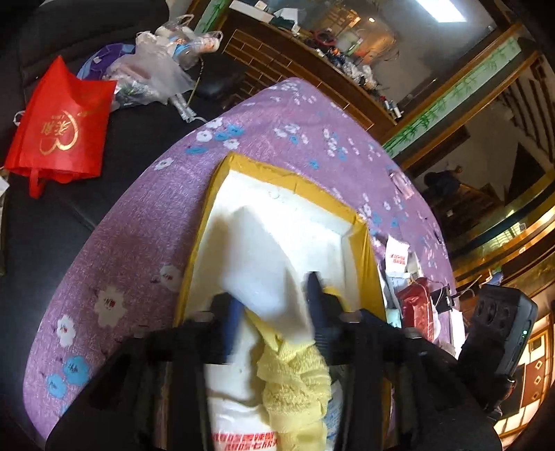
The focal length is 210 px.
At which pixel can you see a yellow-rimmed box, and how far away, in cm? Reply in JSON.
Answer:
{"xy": [222, 180], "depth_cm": 16.3}

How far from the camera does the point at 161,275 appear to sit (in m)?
0.130

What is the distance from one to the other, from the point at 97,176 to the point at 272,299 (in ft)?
1.739

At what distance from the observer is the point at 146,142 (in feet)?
1.772

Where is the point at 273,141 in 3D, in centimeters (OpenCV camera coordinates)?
(-0.2, -11.7, 27.9)

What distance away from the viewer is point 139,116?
55.1 centimetres

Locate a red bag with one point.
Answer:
(58,121)

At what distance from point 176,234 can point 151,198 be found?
0.124 ft

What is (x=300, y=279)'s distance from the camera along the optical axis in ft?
0.652

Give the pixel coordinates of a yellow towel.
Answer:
[295, 378]

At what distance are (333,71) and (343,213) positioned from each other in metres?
1.041

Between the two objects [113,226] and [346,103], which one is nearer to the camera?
[113,226]

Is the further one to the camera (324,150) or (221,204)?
(324,150)

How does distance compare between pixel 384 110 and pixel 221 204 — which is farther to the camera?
pixel 384 110

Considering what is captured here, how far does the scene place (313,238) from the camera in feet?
0.788

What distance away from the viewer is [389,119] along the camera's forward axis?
1004mm

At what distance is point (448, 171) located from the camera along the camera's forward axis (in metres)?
2.422

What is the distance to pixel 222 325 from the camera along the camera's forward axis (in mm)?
77

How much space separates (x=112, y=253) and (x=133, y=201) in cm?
4.6

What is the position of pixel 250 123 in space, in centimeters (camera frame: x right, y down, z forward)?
(-3.3, -14.1, 26.7)
